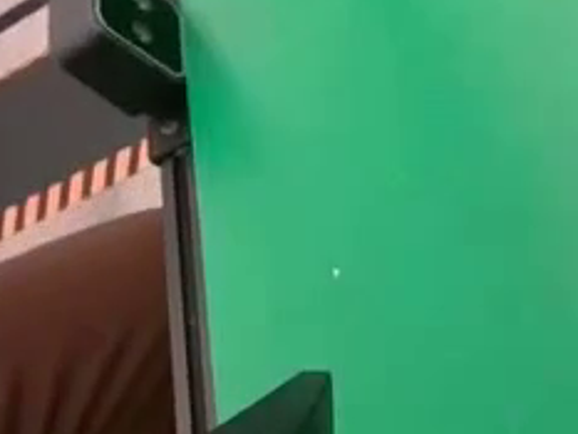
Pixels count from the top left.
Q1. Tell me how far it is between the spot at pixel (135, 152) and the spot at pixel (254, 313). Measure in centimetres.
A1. About 143.1 cm apart.

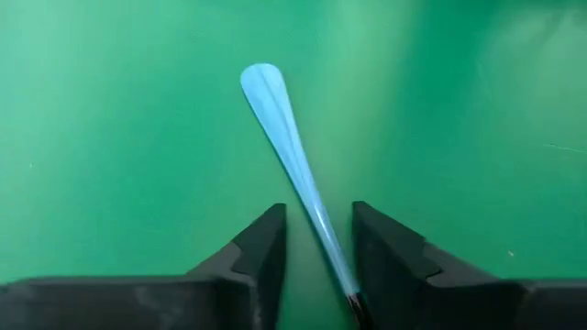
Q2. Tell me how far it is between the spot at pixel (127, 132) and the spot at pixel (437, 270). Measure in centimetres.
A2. About 11.0 cm apart.

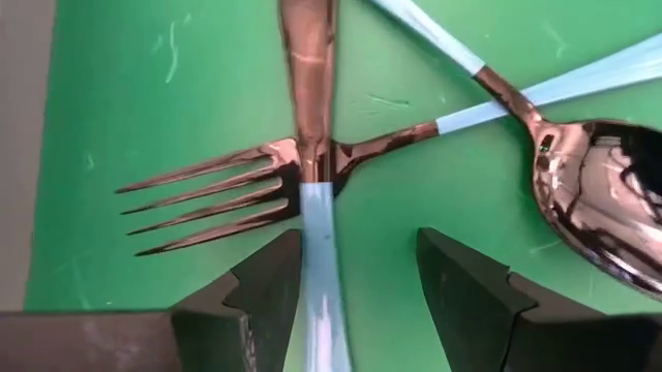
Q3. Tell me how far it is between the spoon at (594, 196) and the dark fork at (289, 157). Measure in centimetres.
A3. About 8.7 cm apart.

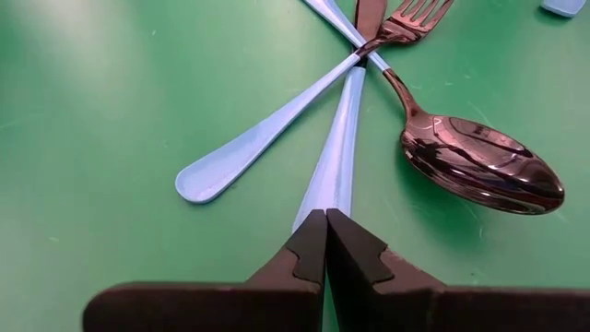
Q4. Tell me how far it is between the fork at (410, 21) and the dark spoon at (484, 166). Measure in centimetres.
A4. About 10.4 cm apart.

